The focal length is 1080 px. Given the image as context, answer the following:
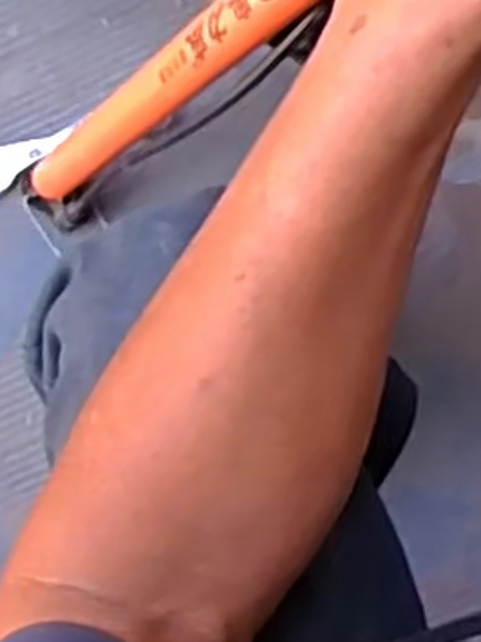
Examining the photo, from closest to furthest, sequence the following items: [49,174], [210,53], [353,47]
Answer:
[353,47] < [210,53] < [49,174]

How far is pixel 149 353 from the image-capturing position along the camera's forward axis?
0.32m

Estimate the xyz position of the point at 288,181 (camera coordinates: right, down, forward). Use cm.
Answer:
(1.2, -3.7, 29.1)

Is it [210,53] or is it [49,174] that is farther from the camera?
[49,174]

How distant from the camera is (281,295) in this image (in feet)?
0.99

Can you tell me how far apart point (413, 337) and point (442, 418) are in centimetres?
6.7

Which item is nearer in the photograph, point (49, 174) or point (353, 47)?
point (353, 47)

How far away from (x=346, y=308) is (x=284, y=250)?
0.03m

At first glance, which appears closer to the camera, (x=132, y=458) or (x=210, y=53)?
(x=132, y=458)

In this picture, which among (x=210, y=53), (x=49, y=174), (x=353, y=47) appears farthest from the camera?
(x=49, y=174)

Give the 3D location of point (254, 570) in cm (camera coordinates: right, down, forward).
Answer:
(0.4, 7.5, 32.6)

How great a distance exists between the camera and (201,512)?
0.31 meters

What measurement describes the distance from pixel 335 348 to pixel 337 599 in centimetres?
13.1

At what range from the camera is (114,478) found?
0.31 meters

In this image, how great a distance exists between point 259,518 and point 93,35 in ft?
2.14

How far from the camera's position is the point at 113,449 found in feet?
1.03

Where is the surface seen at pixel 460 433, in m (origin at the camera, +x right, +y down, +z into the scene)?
(0.168, 0.087, 0.860)

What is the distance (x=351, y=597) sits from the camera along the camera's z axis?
40.8cm

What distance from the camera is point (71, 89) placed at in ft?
2.90

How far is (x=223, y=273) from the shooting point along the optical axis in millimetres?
304

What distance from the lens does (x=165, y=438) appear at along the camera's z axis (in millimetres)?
309

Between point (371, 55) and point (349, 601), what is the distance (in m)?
0.21

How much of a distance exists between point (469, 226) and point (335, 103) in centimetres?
60.8
